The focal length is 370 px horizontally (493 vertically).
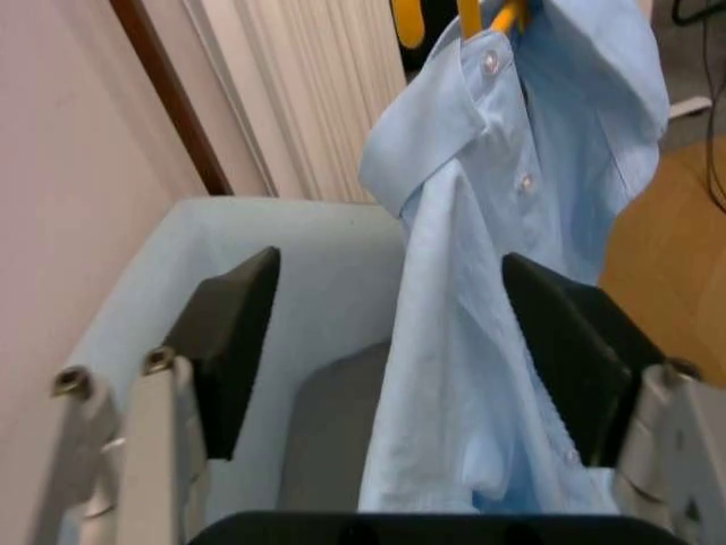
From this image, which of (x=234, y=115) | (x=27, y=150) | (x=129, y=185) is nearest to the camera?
(x=27, y=150)

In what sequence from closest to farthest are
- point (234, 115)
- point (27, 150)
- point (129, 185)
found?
point (27, 150), point (129, 185), point (234, 115)

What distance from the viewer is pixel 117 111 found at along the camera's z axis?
701 millimetres

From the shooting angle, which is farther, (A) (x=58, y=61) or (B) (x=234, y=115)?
(B) (x=234, y=115)

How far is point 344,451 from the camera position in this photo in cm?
71.0

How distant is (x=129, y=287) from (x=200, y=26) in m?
0.692

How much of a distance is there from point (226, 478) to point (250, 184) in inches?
29.11

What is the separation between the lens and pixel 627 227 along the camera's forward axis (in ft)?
3.959

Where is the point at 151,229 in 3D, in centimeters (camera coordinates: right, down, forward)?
(-42.0, -6.8, 73.8)

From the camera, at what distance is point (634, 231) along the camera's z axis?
46.90 inches

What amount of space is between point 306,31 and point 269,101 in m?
0.193

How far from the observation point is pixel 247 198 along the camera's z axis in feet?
2.326

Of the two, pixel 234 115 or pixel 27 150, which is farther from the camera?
pixel 234 115

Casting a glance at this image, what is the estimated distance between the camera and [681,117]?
138.8 cm

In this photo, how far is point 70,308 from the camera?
0.559 m

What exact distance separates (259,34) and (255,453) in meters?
0.848

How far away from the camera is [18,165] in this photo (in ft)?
1.728

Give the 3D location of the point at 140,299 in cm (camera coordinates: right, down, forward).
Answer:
(-33.7, 2.8, 56.0)

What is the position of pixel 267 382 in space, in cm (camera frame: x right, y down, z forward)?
(-18.9, 16.6, 75.3)

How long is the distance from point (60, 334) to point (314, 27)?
885 mm

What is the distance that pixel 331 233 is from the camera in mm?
675

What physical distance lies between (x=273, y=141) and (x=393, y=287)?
0.672m

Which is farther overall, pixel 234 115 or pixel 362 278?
pixel 234 115
